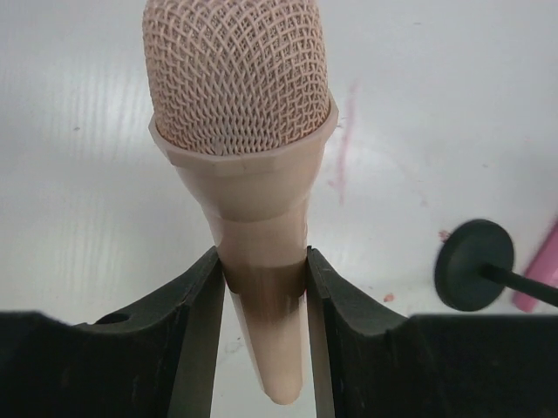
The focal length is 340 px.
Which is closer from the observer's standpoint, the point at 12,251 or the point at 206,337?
the point at 206,337

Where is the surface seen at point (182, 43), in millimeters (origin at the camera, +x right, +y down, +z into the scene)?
(-22, -37, 75)

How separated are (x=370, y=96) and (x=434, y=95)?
0.247 feet

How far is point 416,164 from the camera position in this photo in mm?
346

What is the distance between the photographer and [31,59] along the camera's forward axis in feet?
0.741

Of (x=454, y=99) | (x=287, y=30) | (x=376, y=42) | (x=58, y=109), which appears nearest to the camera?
(x=287, y=30)

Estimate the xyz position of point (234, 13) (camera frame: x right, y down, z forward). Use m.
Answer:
(-0.010, -0.042, 0.072)

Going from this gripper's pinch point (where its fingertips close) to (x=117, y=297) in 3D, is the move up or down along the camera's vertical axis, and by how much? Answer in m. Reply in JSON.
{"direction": "down", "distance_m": 0.049}

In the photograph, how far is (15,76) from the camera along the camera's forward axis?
225mm

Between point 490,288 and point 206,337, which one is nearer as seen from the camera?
point 206,337

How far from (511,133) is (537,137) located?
0.044m

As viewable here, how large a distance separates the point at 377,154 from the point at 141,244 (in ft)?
0.743

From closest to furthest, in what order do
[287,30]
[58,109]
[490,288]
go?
[287,30], [58,109], [490,288]

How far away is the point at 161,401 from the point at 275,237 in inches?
2.18

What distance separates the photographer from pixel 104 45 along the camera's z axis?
0.238 metres

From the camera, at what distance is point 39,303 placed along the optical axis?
255 millimetres

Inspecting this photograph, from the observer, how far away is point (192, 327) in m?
0.088

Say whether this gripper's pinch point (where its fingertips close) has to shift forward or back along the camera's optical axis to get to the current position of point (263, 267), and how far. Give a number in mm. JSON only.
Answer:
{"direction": "back", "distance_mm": 30}

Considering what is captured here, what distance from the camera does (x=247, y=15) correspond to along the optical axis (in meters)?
0.072

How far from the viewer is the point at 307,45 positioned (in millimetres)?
81

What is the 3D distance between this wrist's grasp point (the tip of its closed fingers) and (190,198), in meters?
0.148

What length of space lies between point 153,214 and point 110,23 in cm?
13.9

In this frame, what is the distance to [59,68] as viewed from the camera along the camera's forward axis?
0.761 ft

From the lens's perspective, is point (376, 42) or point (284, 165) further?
point (376, 42)

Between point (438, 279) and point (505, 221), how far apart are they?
11.6cm

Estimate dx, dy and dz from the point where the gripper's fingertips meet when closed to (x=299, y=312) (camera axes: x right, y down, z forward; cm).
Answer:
(1.4, 2.5, 0.1)

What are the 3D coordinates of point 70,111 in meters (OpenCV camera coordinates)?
(-0.149, -0.072, 0.239)
